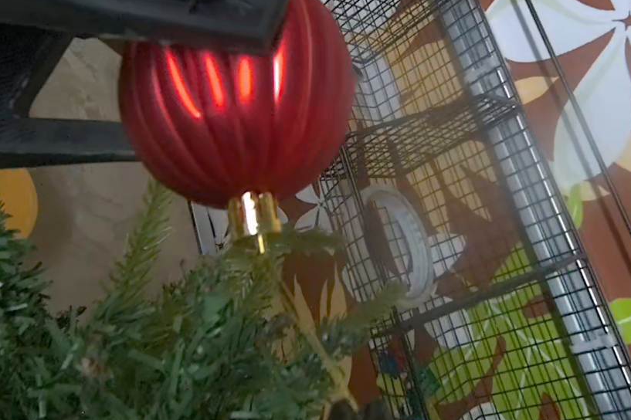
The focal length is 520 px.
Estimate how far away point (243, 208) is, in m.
0.12
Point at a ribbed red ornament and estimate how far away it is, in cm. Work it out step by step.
Position in the image: (235, 107)
Endpoints: (139, 158), (345, 45)
Apparent span = sqrt((345 - 139)^2 + (158 - 45)^2) = 235 px
Real span ≈ 5.2 cm
Distance from the camera = focal length * real span / apparent span = 520 * 5.2 / 235 = 11.5 cm
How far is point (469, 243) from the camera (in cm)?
46.1
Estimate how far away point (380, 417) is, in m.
0.09
